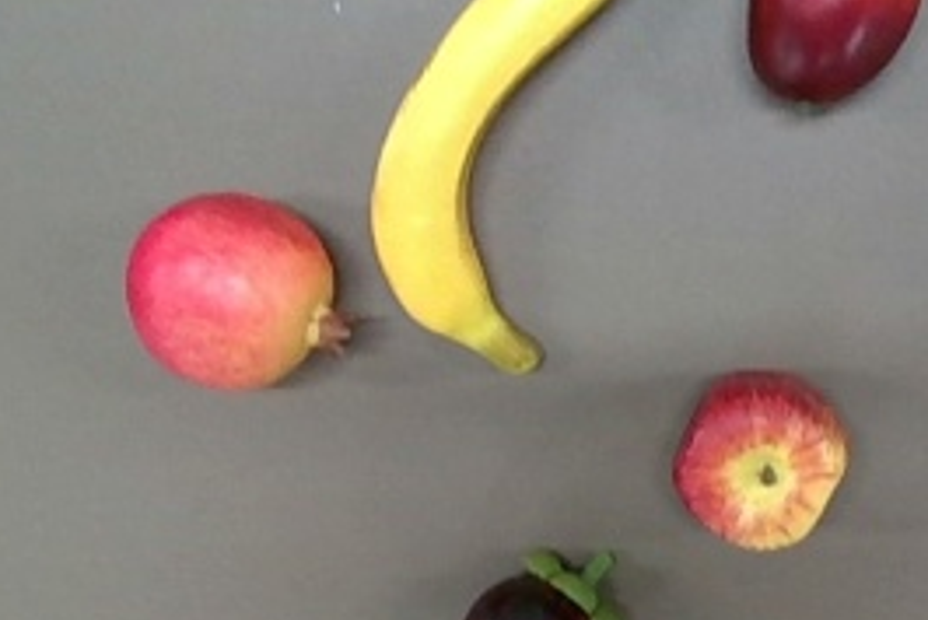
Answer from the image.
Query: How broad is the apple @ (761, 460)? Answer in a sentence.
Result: From the image, the width of the apple @ (761, 460) is estimated at 6.3 cm.
